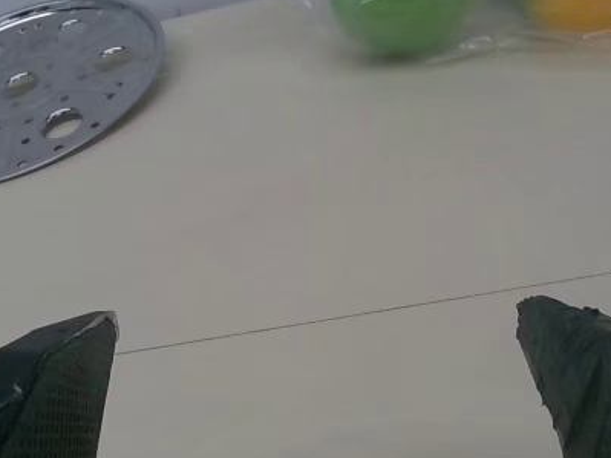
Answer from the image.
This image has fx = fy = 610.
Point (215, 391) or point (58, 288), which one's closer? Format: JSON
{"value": "point (215, 391)"}
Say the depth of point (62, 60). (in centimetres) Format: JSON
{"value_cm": 44.6}
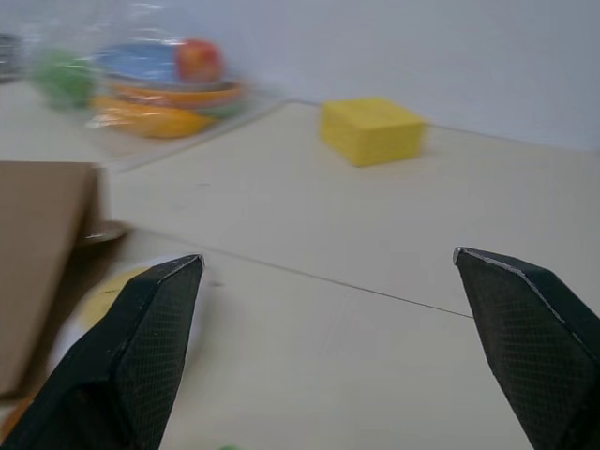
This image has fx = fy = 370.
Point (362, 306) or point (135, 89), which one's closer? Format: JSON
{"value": "point (362, 306)"}
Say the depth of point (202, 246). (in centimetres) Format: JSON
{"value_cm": 30.2}
